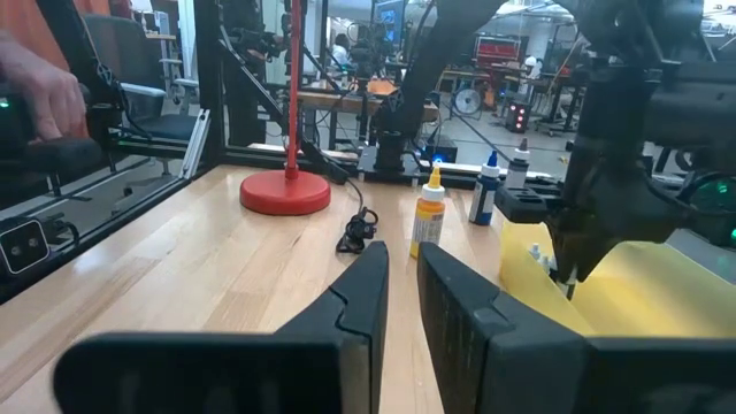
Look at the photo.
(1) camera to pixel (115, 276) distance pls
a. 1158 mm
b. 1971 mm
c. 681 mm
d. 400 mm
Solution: d. 400 mm
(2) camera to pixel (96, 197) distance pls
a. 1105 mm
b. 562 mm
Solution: b. 562 mm
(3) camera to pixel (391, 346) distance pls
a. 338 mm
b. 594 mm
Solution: a. 338 mm
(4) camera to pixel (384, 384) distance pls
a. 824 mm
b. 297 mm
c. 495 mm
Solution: b. 297 mm
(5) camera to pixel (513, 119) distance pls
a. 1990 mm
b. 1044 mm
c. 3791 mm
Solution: c. 3791 mm
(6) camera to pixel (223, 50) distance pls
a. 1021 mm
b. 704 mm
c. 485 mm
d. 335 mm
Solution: b. 704 mm
